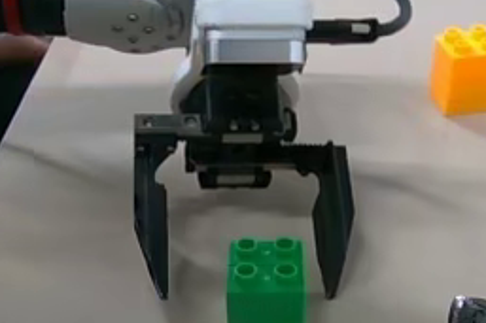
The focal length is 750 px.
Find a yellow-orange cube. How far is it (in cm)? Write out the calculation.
Location: (468, 57)
Edge pixels: (468, 29), (468, 112)
Size in pixels = 112 − 29 = 83 px
Actual size ≈ 4.7 cm
Distance from the camera = focal length × actual size / size in pixels = 750 × 4.7 / 83 = 42.5 cm
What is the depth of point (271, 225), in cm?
37.1
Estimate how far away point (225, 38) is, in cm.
29.8
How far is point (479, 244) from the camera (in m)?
0.34
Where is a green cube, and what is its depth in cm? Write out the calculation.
Location: (265, 271)
Edge pixels: (227, 297), (305, 297)
Size in pixels = 305 − 227 = 78 px
Actual size ≈ 2.9 cm
Distance from the camera = focal length × actual size / size in pixels = 750 × 2.9 / 78 = 27.9 cm
